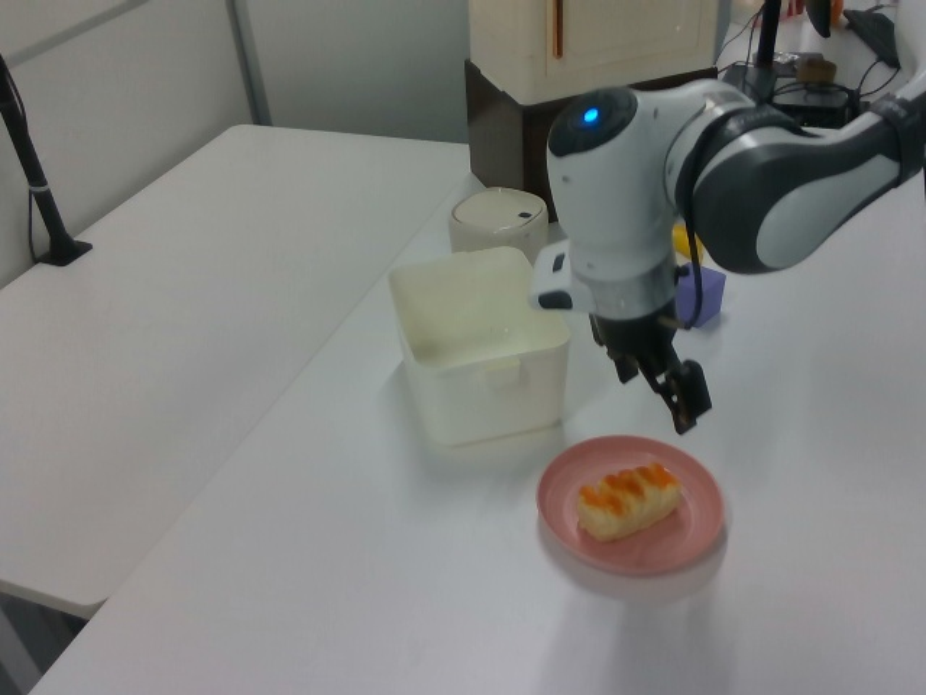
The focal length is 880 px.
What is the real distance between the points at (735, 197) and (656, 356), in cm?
22.0
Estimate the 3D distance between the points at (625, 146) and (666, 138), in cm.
5.1
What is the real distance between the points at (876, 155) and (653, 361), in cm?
26.5
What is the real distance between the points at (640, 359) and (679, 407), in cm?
5.6
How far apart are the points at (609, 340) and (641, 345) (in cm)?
3.0
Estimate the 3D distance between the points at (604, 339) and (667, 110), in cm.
22.5
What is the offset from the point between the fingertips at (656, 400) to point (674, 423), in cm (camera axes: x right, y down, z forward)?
0.8, 2.0, -4.7
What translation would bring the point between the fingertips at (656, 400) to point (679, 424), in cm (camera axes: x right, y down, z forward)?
1.2, 2.1, -4.6
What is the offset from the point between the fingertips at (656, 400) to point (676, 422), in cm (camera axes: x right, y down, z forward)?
0.8, 1.8, -5.2
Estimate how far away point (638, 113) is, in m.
0.643
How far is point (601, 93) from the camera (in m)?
0.667
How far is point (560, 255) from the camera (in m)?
0.780
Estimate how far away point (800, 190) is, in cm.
60.2
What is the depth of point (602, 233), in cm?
68.4
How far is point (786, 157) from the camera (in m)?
0.606
